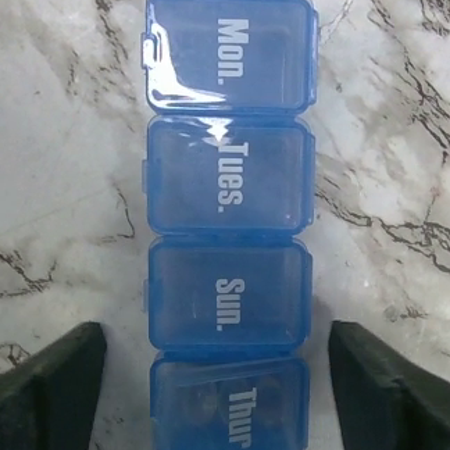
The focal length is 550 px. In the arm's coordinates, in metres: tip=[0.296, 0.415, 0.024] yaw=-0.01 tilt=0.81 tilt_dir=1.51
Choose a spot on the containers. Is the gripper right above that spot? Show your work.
Containers: at (228, 290)
Going straight down, the gripper lands at: (216, 332)
Offset right in the picture ~ 0.003 m
Offset up in the picture ~ 0.013 m
Picture right, in the arm's axes = (cos(yaw), sin(yaw)) = (cos(-0.01), sin(-0.01)) = (1.000, -0.010)
Picture up, in the arm's axes = (-sin(yaw), cos(yaw)) = (0.010, 1.000)
Move = offset right * picture right + offset up * picture up = 0.003 * (1.000, -0.010) + 0.013 * (0.010, 1.000) = (0.003, 0.013) m
Goal = tip + move = (0.296, 0.415) + (0.003, 0.013) = (0.299, 0.428) m
Length of the move = sqrt(0.003**2 + 0.013**2) = 0.013 m
Lined up (within 0.02 m)? 0.013 < 0.02, so yes
